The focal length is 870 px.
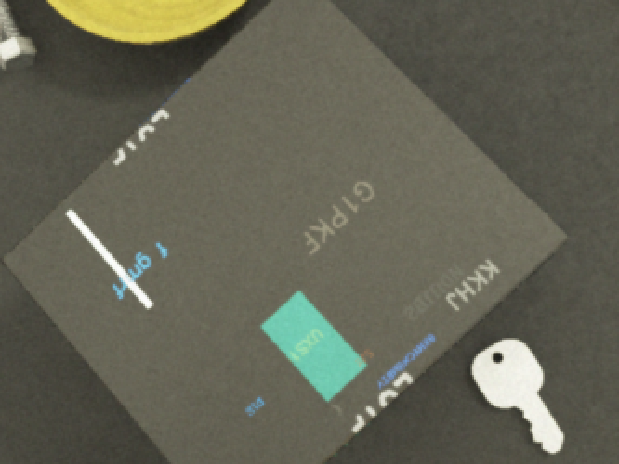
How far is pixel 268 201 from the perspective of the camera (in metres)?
0.240

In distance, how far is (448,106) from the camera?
0.996 feet

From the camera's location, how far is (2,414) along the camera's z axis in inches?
12.29

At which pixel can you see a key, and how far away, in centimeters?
[517,388], 28.3 centimeters

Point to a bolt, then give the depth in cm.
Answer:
(4, 23), 32.4 cm

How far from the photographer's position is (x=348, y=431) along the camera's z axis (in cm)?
22.7

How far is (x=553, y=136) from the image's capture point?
297mm

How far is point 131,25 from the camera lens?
31.3 centimetres

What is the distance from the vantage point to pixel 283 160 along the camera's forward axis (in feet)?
0.790

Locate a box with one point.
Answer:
(279, 255)

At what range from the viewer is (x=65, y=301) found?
24.5 centimetres
